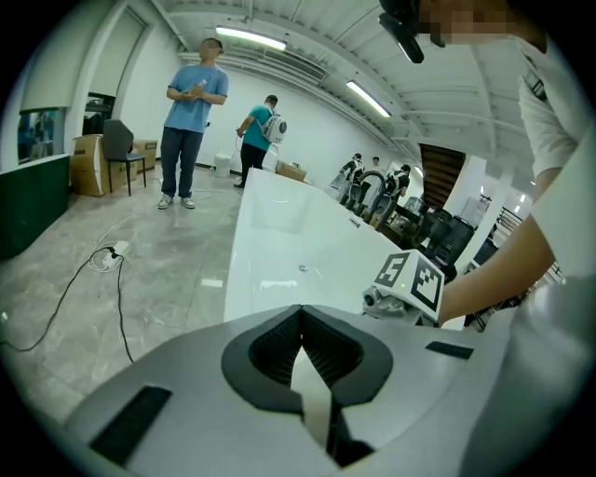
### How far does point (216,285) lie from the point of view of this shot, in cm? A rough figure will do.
Approximately 70 cm.

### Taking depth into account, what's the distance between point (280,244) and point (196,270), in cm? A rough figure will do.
I'd say 61 cm.

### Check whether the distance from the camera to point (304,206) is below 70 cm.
no

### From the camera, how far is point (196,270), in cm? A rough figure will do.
Point (196,270) sits about 72 cm away.

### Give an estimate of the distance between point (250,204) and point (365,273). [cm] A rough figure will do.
Around 63 cm.

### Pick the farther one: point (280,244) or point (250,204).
point (280,244)

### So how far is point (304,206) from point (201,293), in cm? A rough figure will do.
They're about 108 cm apart.

